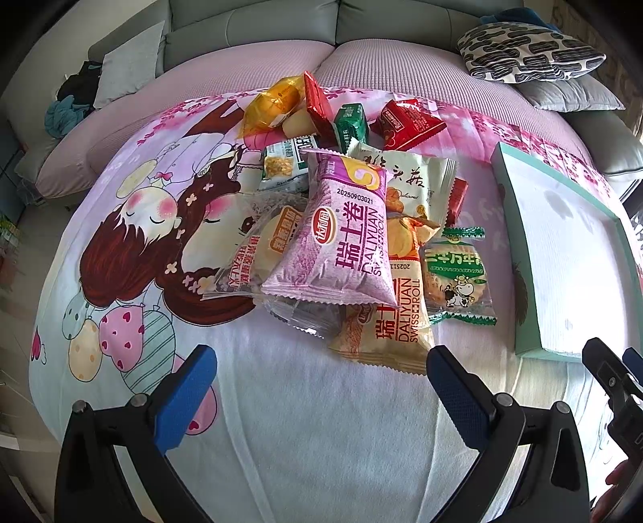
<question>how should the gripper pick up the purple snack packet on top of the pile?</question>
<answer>Pinch it lightly by a sealed edge and lift slowly so the contents don't get crushed.</answer>
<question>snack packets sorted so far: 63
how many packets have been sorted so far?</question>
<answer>63 packets</answer>
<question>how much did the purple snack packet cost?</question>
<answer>I can't tell its price from the photo.</answer>
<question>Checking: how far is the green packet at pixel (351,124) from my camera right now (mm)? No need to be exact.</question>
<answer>188</answer>
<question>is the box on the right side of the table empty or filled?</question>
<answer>It looks empty, with just its white inside showing.</answer>
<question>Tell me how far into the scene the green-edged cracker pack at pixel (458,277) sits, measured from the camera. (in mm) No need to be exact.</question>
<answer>148</answer>
